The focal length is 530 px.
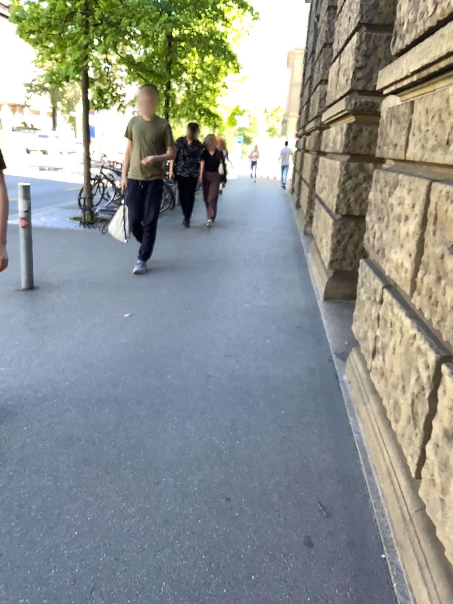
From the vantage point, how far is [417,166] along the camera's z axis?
2.07 metres

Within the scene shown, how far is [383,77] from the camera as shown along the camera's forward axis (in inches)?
100

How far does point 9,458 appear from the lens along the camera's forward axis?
7.56 ft

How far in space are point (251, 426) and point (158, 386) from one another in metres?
0.65

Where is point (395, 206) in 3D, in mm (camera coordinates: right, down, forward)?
(741, -420, 2330)

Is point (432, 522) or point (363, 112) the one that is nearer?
point (432, 522)

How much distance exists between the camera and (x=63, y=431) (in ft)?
8.30

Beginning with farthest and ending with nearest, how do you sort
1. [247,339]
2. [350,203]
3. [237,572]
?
[350,203], [247,339], [237,572]

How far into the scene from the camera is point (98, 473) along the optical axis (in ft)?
7.32

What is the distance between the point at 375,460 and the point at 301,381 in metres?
0.94

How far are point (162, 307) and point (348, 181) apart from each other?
6.45 feet

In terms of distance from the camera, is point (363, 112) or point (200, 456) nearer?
point (200, 456)

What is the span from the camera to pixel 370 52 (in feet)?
13.6

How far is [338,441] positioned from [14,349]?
7.04 feet

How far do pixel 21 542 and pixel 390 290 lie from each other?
1.74m

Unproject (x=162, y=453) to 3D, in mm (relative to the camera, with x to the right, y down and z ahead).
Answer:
(-286, 682, 2403)

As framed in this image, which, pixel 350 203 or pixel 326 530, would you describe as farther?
pixel 350 203

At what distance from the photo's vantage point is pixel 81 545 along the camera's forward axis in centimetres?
183

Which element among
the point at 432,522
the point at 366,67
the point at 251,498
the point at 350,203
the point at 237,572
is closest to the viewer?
the point at 432,522

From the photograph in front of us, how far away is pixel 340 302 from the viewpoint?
4.83 meters

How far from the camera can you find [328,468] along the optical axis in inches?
92.7

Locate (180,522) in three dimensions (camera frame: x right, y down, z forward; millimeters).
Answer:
(-171, 816, 1975)

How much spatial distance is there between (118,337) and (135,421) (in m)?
1.22
